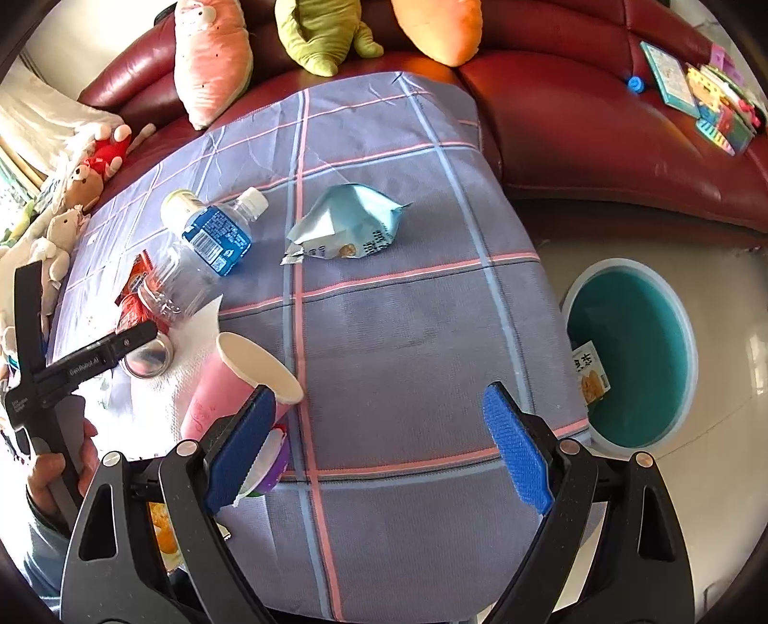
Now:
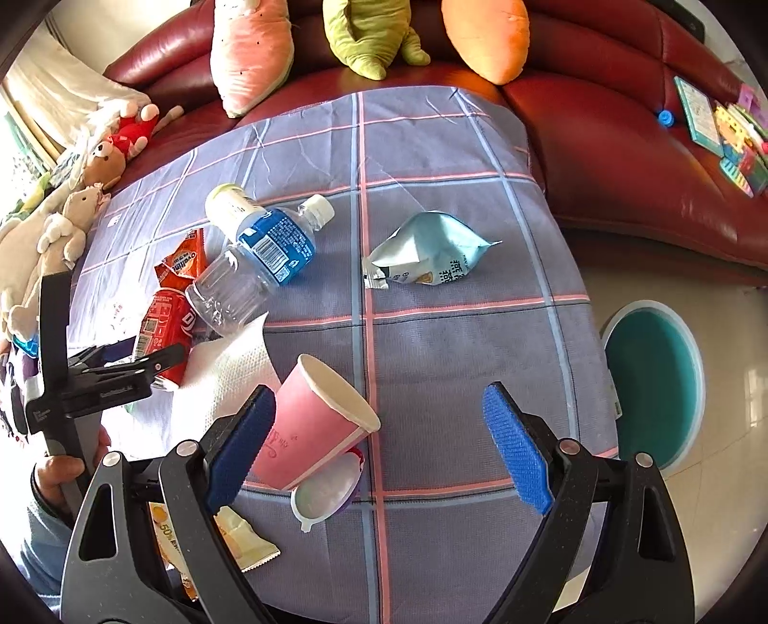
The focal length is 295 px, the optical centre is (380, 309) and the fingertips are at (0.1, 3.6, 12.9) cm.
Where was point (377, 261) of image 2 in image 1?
[297, 240]
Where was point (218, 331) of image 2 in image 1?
[168, 323]
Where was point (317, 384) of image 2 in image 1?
[229, 359]
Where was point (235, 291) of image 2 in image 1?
[180, 285]
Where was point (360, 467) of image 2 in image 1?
[282, 441]
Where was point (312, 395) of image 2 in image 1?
[224, 366]
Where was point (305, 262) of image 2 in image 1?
[241, 252]
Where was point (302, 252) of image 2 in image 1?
[235, 242]
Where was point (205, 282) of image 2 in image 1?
[153, 279]
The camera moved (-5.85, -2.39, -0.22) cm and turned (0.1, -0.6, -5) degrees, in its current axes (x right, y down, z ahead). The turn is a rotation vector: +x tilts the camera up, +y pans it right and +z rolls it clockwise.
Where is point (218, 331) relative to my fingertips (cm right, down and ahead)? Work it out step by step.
Same point in image 1: (168, 323)
Lens distortion: too large to triangulate
Depth by eye ≈ 23.9 cm
Right of the camera ≈ -14.8 cm
Down from the camera ≈ 2.0 cm
Offset = (right, down, depth) − fingertips = (-14.8, 2.0, 23.9) − (0.1, 3.6, 12.9) = (-14.9, -1.6, 11.0) cm
Between the fingers? no
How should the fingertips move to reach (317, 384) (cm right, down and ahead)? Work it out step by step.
Same point in image 1: (229, 359)
Lens distortion: too large to triangulate
Depth by eye ≈ 16.9 cm
Right of the camera ≈ -3.8 cm
Down from the camera ≈ 4.5 cm
Offset = (right, down, depth) − fingertips = (-3.8, 4.5, 16.9) − (0.1, 3.6, 12.9) = (-3.9, 0.9, 4.0) cm
Between the fingers? no
